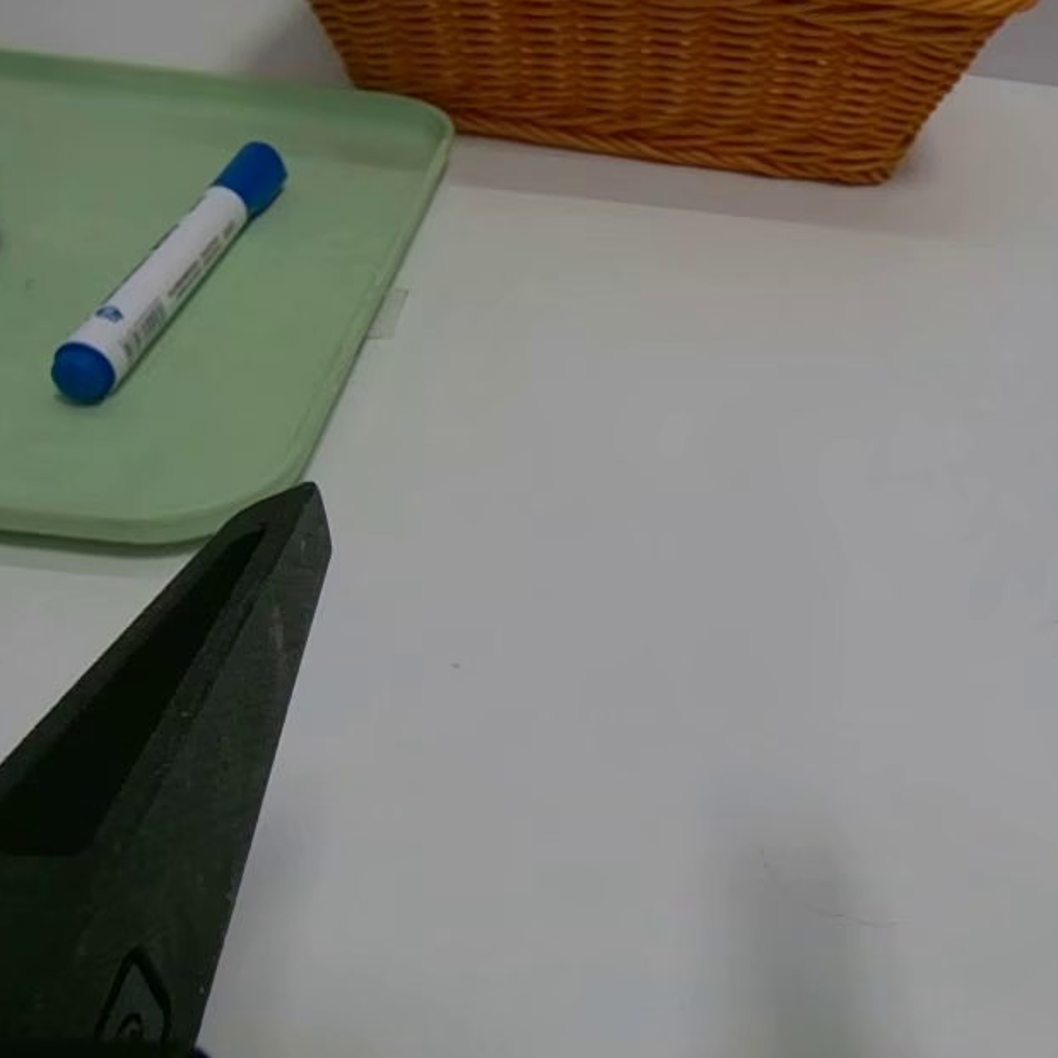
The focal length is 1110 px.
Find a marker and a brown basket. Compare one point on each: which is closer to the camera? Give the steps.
Marker: pixel (142, 305), depth ≈ 30.8 cm
Brown basket: pixel (735, 57), depth ≈ 41.2 cm
Comparison: 30.8 < 41.2
Closer to the camera: marker
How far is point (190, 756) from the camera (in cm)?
8.5
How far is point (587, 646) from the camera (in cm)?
25.2
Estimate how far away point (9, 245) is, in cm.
35.2
